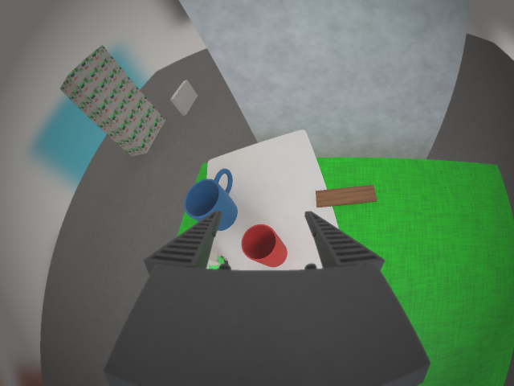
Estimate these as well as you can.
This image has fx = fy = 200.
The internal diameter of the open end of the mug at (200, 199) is 7.0 cm.
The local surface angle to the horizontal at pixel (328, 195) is 0°.
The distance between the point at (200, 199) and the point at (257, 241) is 14.9 cm.
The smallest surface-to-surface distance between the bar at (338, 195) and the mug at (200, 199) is 15.1 cm.
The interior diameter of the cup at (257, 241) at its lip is 4.8 cm.
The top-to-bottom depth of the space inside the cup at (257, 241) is 7.5 cm.
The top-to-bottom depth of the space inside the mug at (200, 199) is 7.0 cm.
